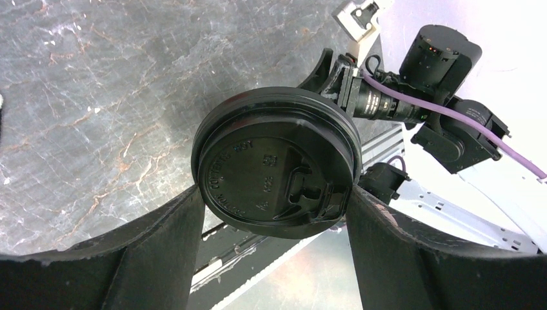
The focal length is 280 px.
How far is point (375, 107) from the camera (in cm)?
35.0
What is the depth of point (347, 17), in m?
0.308
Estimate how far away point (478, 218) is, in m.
0.423
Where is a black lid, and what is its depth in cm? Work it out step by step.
Location: (276, 151)
Edge pixels: (193, 149), (359, 173)
Apparent span = √((359 − 193)² + (173 − 149)²) = 168 px
Physical span ≈ 8.0 cm
Distance from the camera = focal length × physical span ÷ apparent span = 280 × 8.0 ÷ 168 = 13.3 cm
